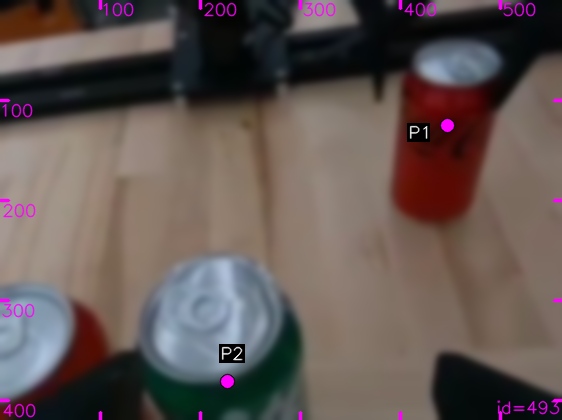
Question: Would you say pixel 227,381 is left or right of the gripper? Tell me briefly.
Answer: Left, as far as I can tell.

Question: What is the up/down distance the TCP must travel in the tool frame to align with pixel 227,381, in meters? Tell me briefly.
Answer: That's 0.036 meters down, gripper frame.

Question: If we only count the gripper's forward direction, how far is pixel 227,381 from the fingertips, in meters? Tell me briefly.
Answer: Close to 0.061 meters.

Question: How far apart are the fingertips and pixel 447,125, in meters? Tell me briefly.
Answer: The gap is 0.298 meters.

